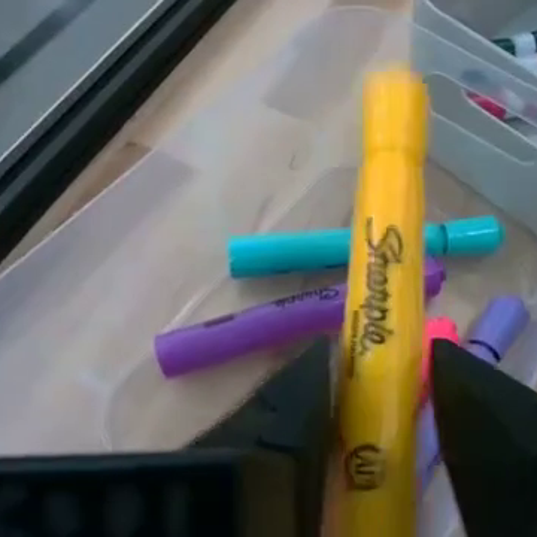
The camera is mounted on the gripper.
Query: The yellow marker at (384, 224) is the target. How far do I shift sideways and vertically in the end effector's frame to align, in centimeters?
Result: 0.1 left, 2.8 up
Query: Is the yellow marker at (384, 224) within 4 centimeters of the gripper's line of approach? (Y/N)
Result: Y
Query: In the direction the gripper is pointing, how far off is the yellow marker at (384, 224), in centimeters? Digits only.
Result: 1.1
